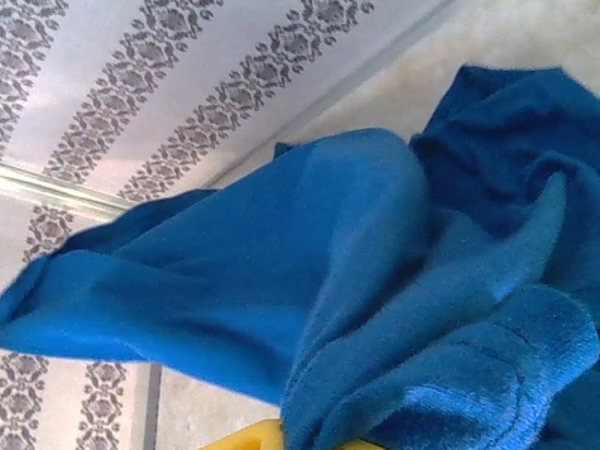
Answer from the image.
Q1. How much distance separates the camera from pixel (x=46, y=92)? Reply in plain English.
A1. 26.3 inches or so.

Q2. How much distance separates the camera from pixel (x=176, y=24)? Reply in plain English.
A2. 22.7 inches or so.

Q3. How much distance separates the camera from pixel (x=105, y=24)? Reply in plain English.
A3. 22.5 inches or so.

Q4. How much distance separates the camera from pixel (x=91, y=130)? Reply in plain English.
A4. 29.4 inches or so.

